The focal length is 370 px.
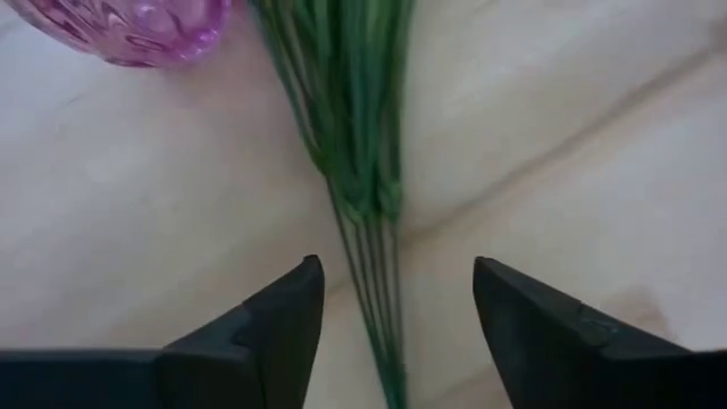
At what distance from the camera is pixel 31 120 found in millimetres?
129

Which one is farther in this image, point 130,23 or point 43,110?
point 43,110

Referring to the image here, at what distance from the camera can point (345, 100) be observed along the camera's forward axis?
12.4 cm

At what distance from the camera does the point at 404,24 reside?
0.406 ft

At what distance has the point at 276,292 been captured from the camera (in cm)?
8.0

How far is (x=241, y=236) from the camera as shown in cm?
12.9

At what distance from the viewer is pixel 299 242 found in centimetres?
12.9

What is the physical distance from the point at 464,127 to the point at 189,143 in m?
0.10

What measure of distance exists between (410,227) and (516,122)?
5.1cm

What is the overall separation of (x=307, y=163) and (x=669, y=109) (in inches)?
4.93

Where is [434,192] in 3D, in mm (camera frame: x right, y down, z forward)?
(23, -5, 127)

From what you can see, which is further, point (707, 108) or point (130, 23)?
point (707, 108)

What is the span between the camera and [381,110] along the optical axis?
4.91 inches

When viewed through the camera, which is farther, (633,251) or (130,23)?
(633,251)

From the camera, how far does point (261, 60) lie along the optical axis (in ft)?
0.41

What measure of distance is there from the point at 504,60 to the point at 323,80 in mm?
62

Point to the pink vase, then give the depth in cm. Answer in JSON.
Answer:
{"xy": [135, 26], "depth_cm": 10.4}

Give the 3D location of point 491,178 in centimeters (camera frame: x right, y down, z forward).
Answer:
(4.3, -1.0, 12.6)
